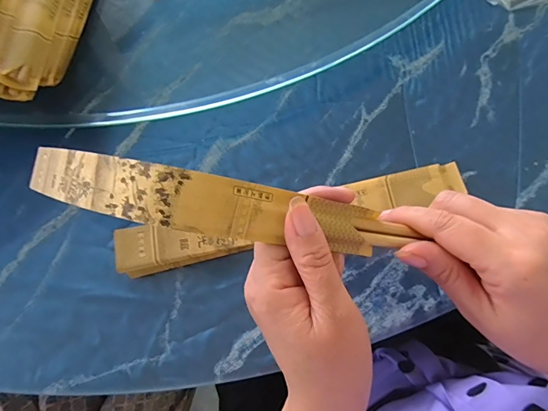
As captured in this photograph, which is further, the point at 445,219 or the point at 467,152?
the point at 467,152

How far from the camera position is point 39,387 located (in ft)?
0.934

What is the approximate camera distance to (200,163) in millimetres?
336

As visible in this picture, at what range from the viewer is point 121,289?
0.302 metres

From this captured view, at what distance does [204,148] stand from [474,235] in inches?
8.92

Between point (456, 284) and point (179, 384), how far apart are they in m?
0.205

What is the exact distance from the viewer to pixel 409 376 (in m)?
0.382

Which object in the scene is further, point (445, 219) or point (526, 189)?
point (526, 189)

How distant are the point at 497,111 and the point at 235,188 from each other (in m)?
0.277

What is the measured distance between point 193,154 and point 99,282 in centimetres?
13.0

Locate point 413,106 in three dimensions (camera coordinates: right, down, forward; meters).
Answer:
(0.126, -0.089, 0.349)

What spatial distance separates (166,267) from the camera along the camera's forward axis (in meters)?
0.304

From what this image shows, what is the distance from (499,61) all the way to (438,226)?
0.243m

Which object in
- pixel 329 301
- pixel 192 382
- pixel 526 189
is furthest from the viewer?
pixel 526 189

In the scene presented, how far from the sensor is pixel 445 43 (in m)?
0.367

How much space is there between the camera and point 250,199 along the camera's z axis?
7.64 inches

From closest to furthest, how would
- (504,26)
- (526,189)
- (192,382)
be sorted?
(192,382), (526,189), (504,26)

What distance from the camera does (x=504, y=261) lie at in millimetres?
188

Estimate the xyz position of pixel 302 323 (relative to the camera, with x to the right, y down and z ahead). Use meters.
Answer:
(0.014, 0.057, 0.188)

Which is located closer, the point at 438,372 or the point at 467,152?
the point at 467,152

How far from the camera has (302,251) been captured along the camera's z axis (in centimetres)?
19.1

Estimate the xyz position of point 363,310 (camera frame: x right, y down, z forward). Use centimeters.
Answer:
(6.9, 8.1, 30.0)

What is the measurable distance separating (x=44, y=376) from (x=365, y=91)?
1.147 feet
